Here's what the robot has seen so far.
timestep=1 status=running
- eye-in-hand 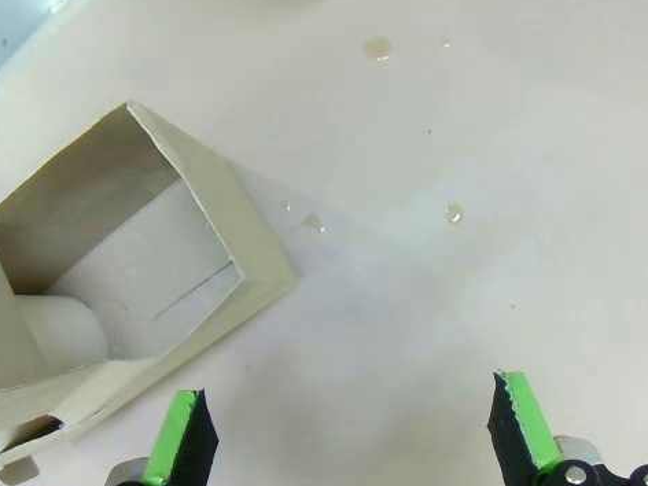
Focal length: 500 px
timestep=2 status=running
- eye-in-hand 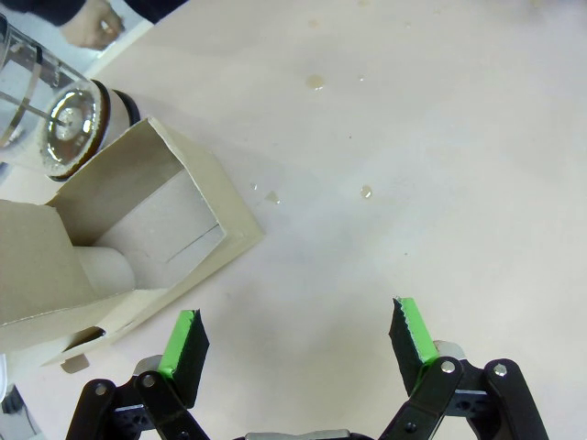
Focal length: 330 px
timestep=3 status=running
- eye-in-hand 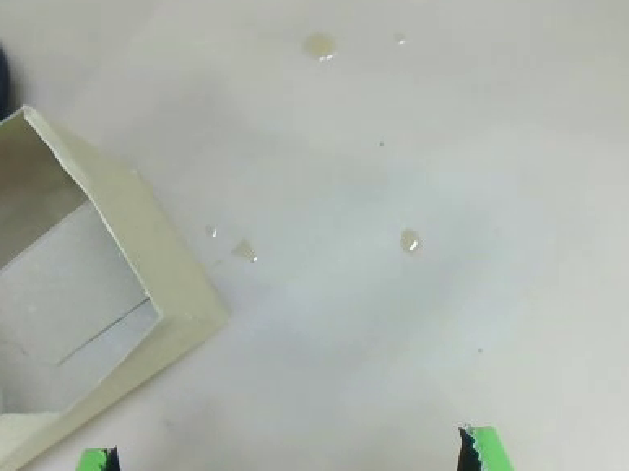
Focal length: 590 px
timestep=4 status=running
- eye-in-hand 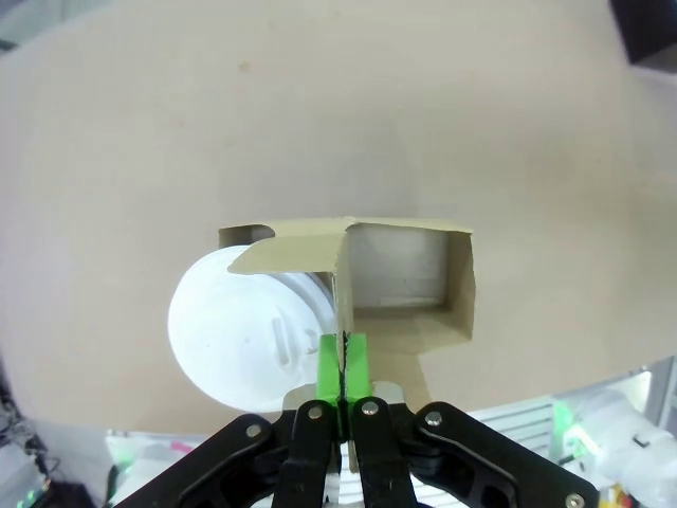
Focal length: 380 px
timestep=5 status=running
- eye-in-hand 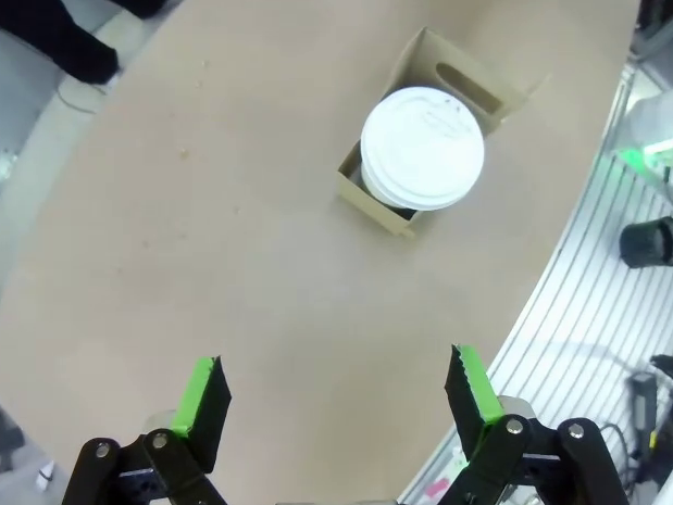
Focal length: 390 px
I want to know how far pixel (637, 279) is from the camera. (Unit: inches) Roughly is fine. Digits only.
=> 23
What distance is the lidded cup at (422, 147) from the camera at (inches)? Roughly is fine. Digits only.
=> 10
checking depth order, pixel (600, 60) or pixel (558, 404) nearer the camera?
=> pixel (600, 60)
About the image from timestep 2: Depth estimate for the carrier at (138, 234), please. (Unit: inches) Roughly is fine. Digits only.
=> 10
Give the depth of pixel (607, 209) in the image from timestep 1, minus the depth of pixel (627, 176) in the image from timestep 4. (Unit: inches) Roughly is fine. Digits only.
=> -7
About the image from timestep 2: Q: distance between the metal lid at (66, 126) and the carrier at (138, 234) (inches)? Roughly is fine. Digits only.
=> 4
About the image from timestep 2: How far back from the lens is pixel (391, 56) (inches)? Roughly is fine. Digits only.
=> 9
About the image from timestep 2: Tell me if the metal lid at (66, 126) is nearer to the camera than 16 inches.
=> yep
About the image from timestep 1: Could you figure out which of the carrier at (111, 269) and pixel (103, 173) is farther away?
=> carrier at (111, 269)
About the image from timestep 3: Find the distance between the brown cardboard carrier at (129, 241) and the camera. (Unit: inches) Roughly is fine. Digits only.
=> 7
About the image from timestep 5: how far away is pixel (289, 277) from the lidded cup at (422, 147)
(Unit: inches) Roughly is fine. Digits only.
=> 9
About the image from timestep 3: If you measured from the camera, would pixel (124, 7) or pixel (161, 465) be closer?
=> pixel (161, 465)
